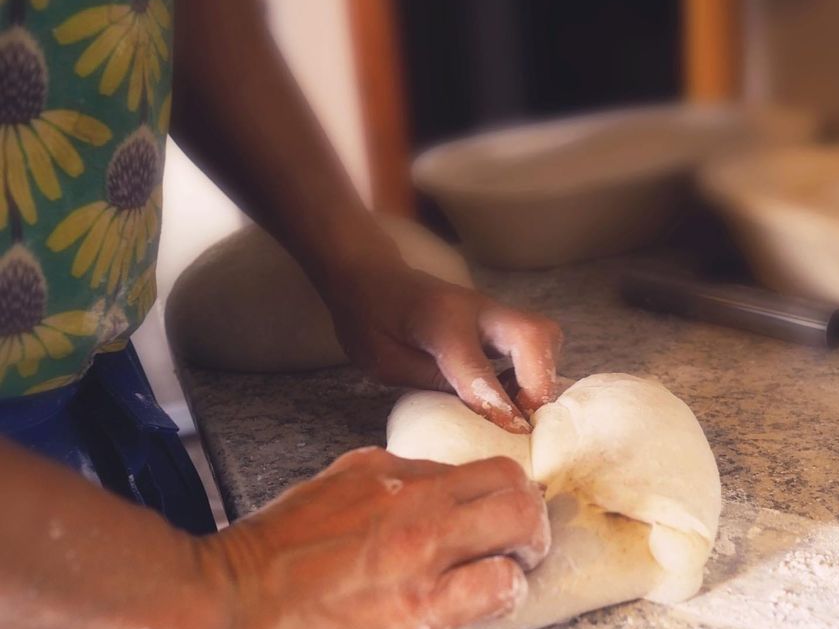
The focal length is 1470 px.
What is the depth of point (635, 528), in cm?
74.2
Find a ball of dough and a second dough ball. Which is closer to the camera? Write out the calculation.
Ball of dough: at (592, 490), depth: about 74.9 cm
Second dough ball: at (276, 300), depth: about 95.5 cm
Depths: 74.9 < 95.5
Answer: ball of dough
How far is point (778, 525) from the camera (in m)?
0.792
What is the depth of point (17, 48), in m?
0.686
